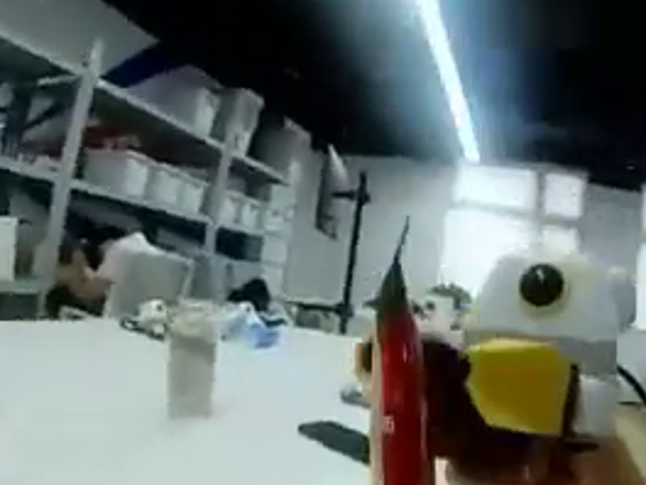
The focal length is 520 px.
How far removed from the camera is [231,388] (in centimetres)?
76.5

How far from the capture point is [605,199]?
424.1 centimetres

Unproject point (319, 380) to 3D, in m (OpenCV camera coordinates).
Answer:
(-0.010, 0.227, 0.837)

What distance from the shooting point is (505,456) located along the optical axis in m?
0.205

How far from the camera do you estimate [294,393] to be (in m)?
0.765

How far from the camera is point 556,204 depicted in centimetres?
439.1

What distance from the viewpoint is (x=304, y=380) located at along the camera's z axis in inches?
32.83

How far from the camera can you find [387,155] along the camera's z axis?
504.5 cm

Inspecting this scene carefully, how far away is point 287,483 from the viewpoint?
469 mm

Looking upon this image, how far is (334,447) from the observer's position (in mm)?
563
